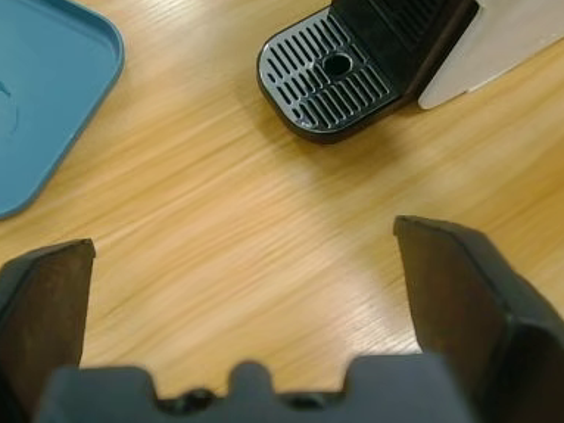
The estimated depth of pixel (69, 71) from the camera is 316 millimeters.
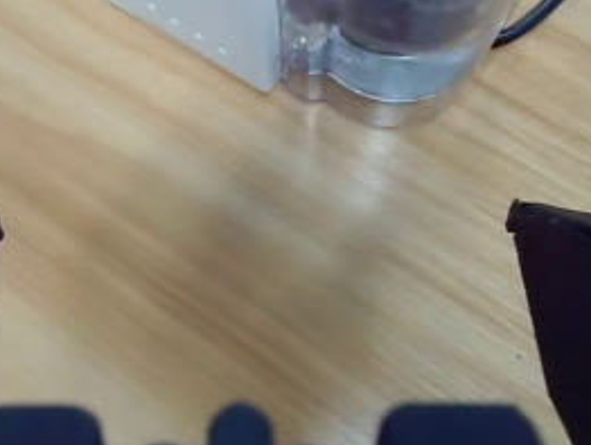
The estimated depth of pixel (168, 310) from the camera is 265 millimeters.
